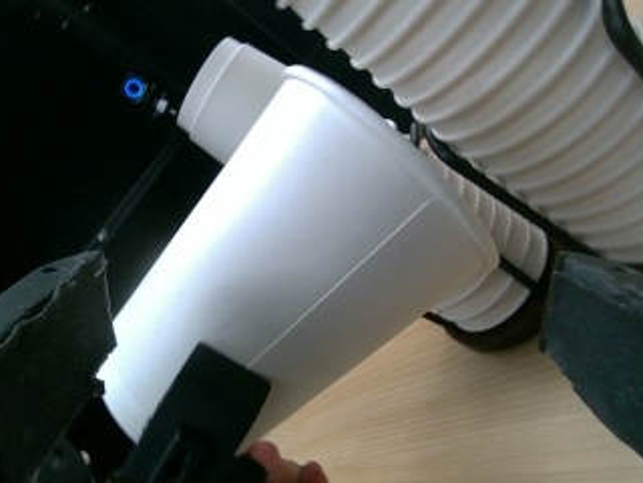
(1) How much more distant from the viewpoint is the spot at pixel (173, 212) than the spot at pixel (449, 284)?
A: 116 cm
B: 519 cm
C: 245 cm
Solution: A
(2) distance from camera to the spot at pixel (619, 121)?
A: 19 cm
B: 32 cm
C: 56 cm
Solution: A
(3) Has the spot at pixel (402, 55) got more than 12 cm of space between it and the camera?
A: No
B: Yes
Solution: B
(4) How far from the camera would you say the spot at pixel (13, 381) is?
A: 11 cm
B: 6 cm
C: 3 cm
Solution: B
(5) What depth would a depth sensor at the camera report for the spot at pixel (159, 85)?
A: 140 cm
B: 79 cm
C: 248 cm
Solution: A
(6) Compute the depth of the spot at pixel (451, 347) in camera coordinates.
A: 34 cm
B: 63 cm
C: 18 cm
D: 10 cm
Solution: A
